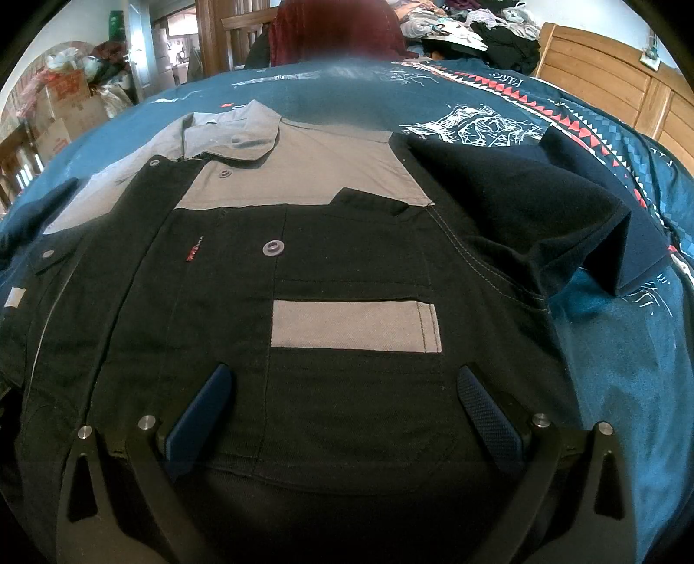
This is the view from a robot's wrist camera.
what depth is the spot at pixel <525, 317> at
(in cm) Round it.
Around 10 cm.
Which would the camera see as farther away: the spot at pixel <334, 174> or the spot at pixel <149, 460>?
The more distant is the spot at pixel <334, 174>.
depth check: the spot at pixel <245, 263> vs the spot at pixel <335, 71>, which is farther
The spot at pixel <335, 71> is farther.
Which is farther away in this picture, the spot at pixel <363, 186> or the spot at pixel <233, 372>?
The spot at pixel <363, 186> is farther.
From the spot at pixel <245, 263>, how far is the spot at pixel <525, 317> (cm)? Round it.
roughly 14 cm
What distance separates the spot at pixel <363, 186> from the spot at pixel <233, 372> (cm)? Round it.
About 14 cm apart.
